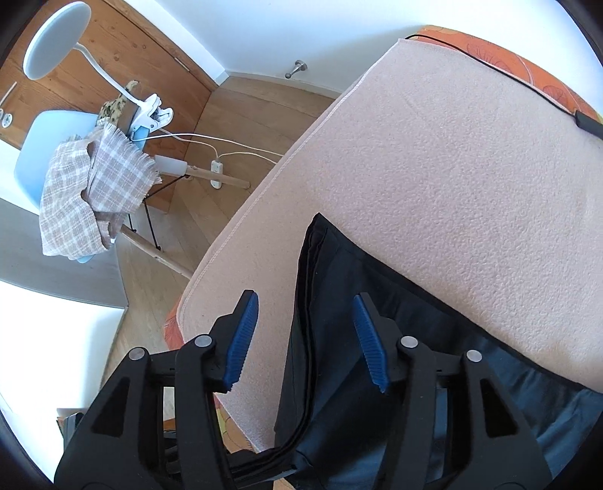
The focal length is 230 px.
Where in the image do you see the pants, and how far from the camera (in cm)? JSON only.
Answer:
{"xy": [332, 339], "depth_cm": 15.9}

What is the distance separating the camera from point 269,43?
0.585 meters

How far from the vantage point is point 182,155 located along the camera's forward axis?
1134 mm

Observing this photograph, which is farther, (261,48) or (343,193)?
(261,48)

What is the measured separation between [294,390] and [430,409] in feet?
0.454

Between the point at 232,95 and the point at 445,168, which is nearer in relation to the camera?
the point at 445,168

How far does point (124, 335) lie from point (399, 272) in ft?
4.840

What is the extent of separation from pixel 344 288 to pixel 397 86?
21.9 centimetres

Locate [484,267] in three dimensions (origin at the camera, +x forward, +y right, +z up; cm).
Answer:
(13.1, 13.2, -2.1)

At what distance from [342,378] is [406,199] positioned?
0.475ft

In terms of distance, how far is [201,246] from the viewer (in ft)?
2.884

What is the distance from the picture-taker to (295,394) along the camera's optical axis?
152mm

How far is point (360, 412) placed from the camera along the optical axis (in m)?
0.124

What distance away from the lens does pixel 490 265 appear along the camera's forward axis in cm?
13.0

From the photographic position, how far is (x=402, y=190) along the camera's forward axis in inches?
6.81

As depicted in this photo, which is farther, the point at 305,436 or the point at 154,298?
the point at 154,298

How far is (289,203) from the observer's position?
21.4 cm

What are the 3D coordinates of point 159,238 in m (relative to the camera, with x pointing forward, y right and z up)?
(1.012, -0.725, 0.000)
